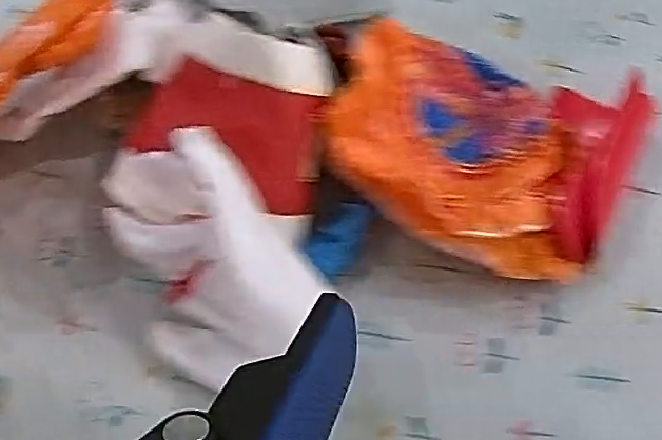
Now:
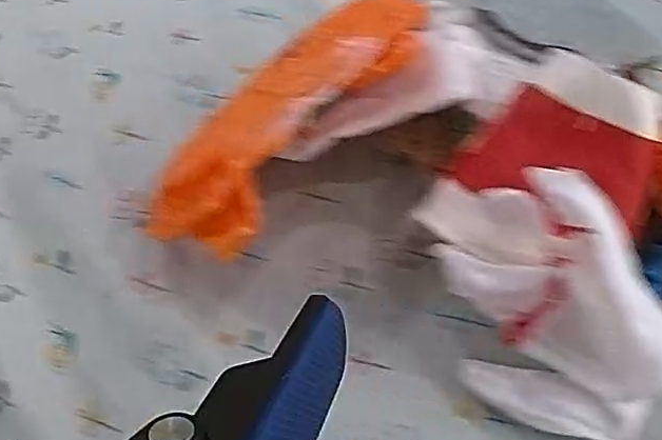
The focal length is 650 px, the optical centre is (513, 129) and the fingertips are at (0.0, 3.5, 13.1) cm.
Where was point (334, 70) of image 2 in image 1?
[11, 54]
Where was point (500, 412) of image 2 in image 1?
[177, 370]
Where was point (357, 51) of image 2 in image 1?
[34, 35]
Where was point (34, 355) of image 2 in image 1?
out of view
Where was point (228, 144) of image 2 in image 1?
out of view
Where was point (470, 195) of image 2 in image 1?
[140, 160]
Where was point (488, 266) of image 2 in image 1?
[146, 228]
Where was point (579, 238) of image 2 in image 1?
[207, 195]
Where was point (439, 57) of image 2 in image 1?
[121, 32]
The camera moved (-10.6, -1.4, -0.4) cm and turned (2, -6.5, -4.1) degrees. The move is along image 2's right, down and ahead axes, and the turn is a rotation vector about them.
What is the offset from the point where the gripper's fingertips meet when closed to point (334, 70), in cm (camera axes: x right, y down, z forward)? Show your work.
Same point in image 1: (11, 54)
Lens distortion: too large to triangulate
Depth by eye ≈ 22.3 cm
Right of the camera ≈ -6.3 cm
Down from the camera ≈ -2.1 cm
Offset = (right, down, depth) - fingertips = (-6.3, -2.1, 22.3) - (0.0, 3.5, 13.1) = (-6.3, -5.6, 9.2) cm
Would closing now pinch that exact spot? no
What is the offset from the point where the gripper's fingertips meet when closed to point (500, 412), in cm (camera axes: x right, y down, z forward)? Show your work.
Same point in image 1: (177, 370)
Lens distortion: too large to triangulate
Depth by eye ≈ 23.3 cm
Right of the camera ≈ -0.5 cm
Down from the camera ≈ 10.9 cm
Offset = (right, down, depth) - fingertips = (-0.5, 10.9, 23.3) - (0.0, 3.5, 13.1) = (-0.5, 7.4, 10.2) cm
Would closing now pinch that exact spot? no
